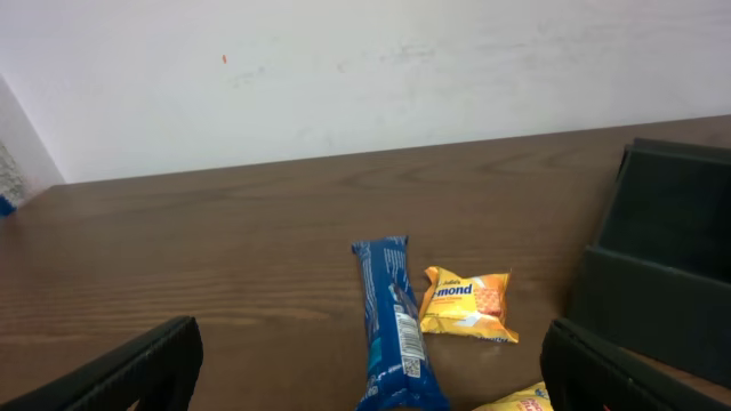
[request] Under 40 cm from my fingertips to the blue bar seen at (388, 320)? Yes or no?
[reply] Yes.
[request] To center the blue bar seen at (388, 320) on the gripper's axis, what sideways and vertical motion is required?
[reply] Right: 1.5 cm; down: 11.3 cm.
